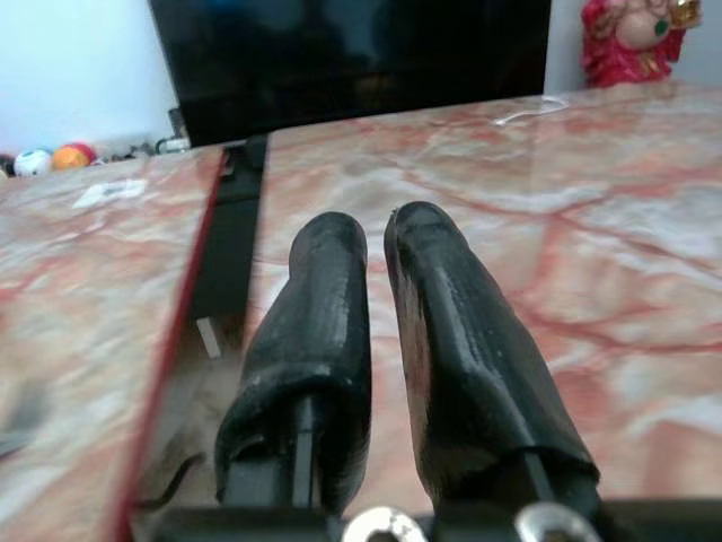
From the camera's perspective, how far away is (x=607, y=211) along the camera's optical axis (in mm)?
449

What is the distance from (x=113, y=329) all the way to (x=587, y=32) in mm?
1439

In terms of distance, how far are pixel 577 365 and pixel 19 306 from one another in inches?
19.00

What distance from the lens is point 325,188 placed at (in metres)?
0.596

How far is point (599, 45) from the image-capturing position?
1299 millimetres

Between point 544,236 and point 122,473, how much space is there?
372mm

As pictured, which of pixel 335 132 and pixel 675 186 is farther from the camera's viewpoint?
pixel 335 132

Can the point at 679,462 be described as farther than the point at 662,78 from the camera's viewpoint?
No

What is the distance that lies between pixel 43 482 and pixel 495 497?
11.32 inches

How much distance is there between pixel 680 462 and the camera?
0.719 feet

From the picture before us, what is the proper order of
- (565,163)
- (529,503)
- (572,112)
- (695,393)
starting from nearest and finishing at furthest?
(529,503)
(695,393)
(565,163)
(572,112)

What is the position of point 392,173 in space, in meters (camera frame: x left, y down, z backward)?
(-0.042, -0.120, -0.616)

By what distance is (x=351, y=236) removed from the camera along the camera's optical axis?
0.299 feet

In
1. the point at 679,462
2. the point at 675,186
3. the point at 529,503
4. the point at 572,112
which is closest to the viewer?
the point at 529,503

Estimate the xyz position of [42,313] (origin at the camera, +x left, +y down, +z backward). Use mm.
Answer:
(292, 47, -419)

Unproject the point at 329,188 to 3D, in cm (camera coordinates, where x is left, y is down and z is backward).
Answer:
(3.9, -9.7, -59.5)

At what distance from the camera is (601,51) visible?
4.294 ft

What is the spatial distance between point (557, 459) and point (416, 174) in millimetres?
561

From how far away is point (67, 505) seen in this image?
24.4 centimetres

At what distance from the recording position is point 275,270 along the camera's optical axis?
41.5 centimetres

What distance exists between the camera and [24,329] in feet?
1.312

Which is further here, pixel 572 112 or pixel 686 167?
pixel 572 112

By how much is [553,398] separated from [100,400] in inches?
12.73
